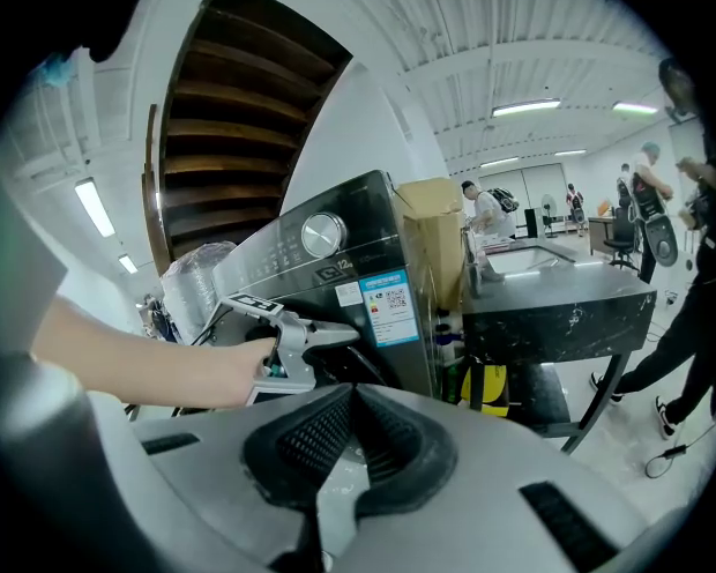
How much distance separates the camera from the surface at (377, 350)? approx. 27.1 cm
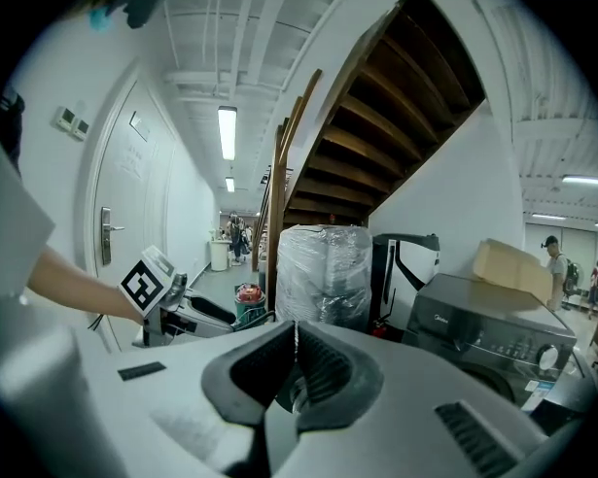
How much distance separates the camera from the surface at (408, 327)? approx. 38.3 cm
